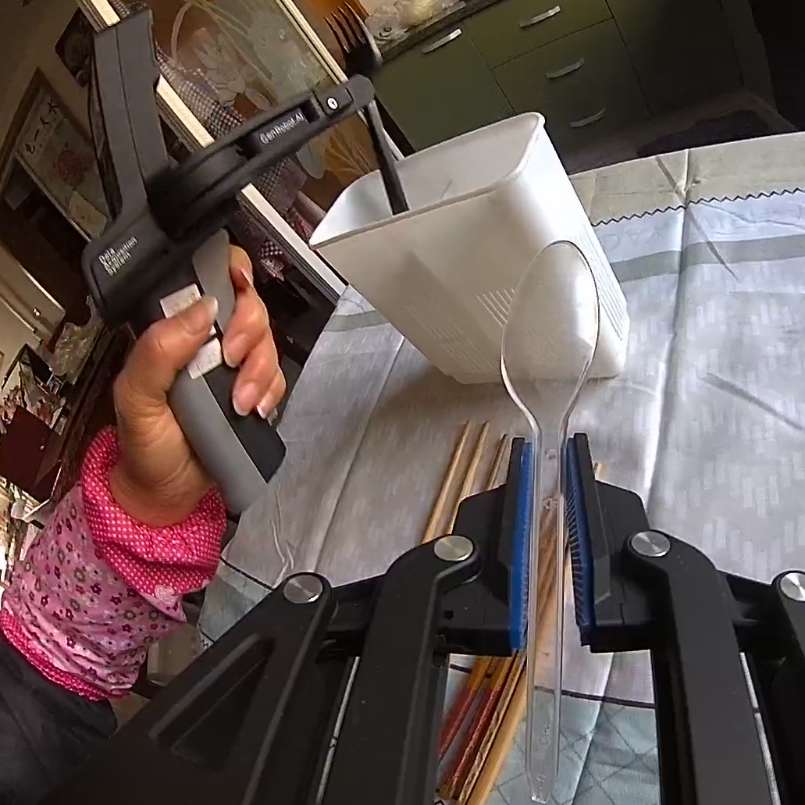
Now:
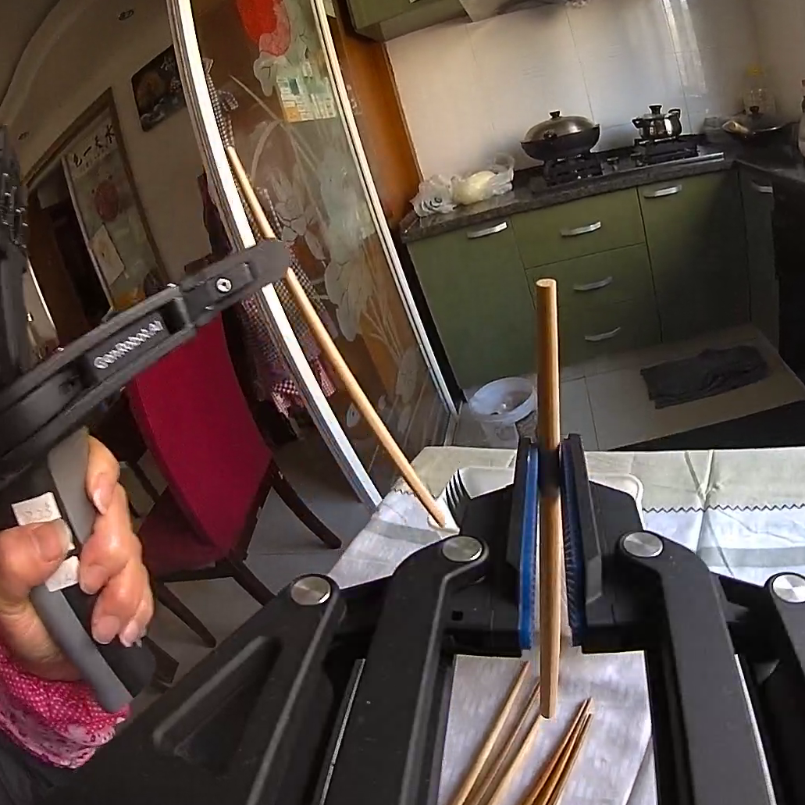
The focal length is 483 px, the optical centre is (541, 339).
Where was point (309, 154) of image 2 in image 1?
[234, 22]
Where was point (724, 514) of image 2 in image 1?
[710, 206]
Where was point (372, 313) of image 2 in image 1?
[339, 148]
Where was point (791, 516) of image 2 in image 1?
[795, 200]
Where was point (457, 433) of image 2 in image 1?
hidden
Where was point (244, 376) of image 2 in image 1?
hidden
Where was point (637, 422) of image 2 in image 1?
hidden
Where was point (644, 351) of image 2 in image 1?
[635, 130]
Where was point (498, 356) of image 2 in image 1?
hidden
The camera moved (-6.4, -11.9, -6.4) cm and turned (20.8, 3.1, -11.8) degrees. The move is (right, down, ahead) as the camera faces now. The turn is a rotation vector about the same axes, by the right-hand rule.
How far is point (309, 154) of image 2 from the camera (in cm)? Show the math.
Match in image 1: (234, 22)
Lens distortion: too large to triangulate
Depth ≈ 114.0 cm
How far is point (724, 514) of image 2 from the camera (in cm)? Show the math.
Match in image 1: (710, 206)
Lens distortion: too large to triangulate
Depth ≈ 43.5 cm
